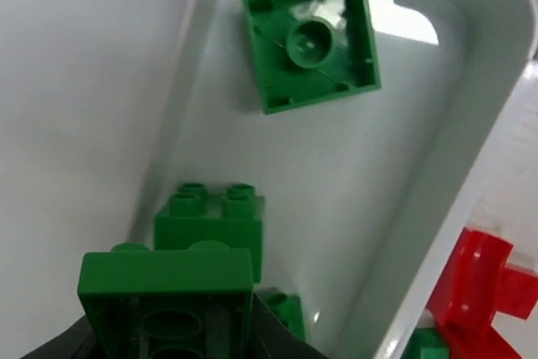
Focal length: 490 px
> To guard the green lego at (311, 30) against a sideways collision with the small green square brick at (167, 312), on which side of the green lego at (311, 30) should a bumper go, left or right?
left
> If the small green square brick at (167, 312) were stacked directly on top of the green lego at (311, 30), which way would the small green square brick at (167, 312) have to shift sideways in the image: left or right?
right
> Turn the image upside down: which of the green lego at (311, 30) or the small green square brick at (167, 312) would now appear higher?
the small green square brick
